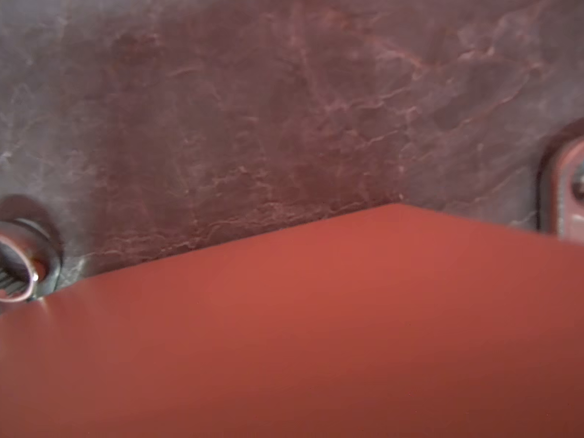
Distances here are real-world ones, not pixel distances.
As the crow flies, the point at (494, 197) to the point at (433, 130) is 3.3 centimeters.
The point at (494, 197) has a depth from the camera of 8.7 centimeters.
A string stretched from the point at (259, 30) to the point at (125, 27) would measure 4.5 centimeters.
